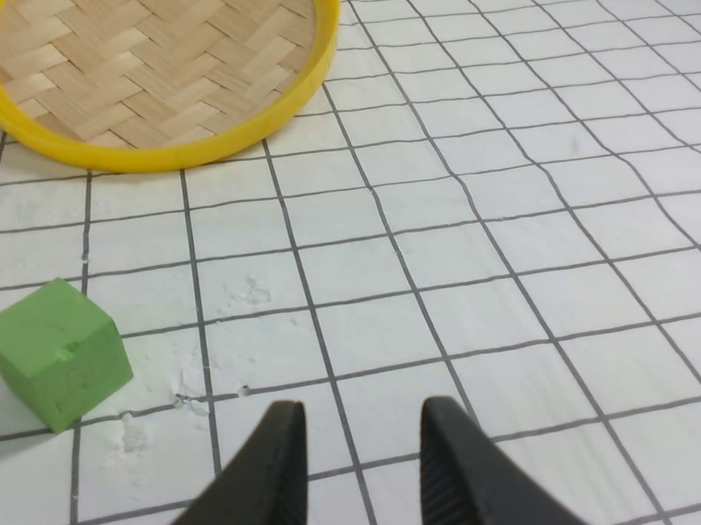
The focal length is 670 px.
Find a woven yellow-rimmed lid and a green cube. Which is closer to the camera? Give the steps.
Woven yellow-rimmed lid: at (141, 69), depth ≈ 40.8 cm
Green cube: at (56, 351), depth ≈ 22.8 cm
Compare the depths: 22.8 < 40.8
Answer: green cube
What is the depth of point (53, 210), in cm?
33.9
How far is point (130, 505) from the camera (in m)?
0.23
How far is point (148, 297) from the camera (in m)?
0.30
